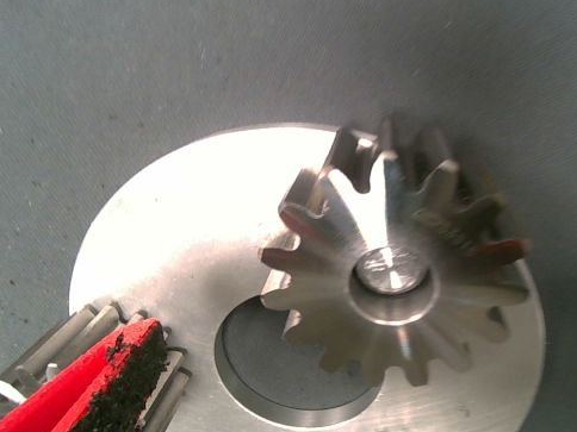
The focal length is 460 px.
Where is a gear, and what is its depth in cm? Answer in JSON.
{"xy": [397, 268], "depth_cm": 8.5}
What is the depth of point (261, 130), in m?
0.104
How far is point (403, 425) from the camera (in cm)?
13.5
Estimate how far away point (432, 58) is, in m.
0.101
